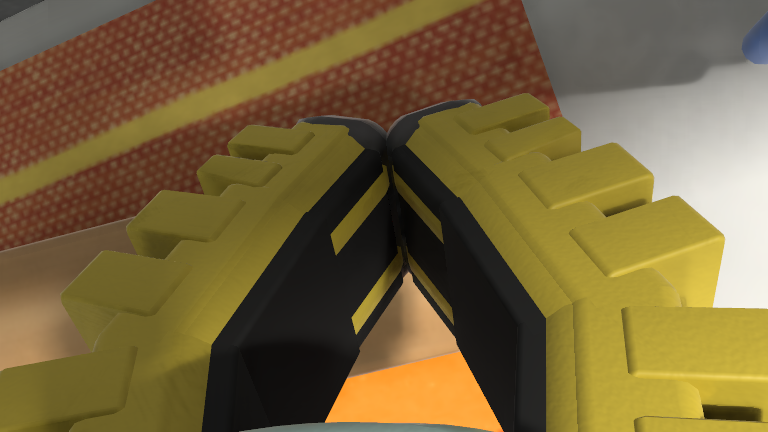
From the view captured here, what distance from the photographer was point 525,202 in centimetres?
9.0

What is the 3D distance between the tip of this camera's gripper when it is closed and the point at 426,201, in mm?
17

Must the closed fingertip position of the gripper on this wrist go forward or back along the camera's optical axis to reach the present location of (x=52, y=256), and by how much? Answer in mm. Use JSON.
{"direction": "forward", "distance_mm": 119}

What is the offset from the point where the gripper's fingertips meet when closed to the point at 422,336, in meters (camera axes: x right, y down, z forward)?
(0.009, 0.034, 0.086)

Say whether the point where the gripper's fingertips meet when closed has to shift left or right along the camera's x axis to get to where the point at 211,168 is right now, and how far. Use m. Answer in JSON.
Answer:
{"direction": "left", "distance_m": 0.028}

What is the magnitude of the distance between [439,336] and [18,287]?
14.5 cm

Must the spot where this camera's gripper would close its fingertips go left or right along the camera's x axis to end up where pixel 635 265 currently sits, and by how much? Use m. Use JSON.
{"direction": "right", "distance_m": 0.025}

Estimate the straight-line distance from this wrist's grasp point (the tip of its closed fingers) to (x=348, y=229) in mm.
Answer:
15

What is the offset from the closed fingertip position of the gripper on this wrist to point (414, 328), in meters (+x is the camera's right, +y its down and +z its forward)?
(0.006, 0.032, 0.087)

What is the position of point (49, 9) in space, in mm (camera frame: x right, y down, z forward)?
(-135, -84, 288)

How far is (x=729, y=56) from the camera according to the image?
0.223 metres

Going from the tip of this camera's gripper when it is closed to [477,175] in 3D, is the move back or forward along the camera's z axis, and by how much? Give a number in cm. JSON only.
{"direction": "back", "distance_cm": 2.2}

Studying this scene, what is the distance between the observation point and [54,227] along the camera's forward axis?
28.7 centimetres

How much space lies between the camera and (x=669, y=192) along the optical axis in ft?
0.747

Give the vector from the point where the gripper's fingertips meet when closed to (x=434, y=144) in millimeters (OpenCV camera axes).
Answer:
(5, -11, -14)

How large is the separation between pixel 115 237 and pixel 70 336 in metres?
0.037

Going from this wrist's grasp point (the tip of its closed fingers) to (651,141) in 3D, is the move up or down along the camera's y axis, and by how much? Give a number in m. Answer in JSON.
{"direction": "up", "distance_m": 0.025}

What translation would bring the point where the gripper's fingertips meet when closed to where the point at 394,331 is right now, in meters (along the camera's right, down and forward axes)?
(0.001, 0.033, 0.088)

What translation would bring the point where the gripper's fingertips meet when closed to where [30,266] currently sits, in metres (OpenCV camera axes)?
(-0.121, 0.016, 0.121)
